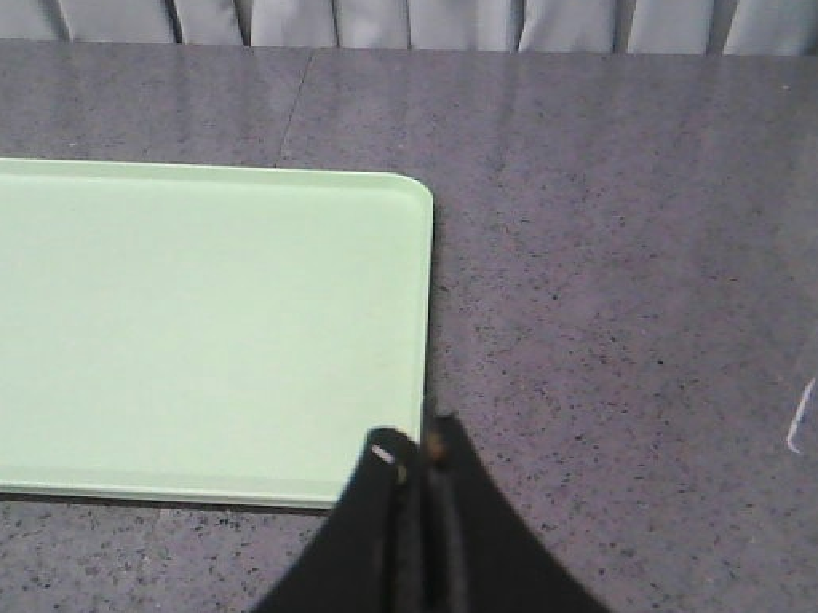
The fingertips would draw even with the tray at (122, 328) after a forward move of 290 mm.
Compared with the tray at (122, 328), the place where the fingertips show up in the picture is lower.
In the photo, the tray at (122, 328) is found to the left of the gripper.
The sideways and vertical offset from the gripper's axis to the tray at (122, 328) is 157 mm left and 109 mm down.
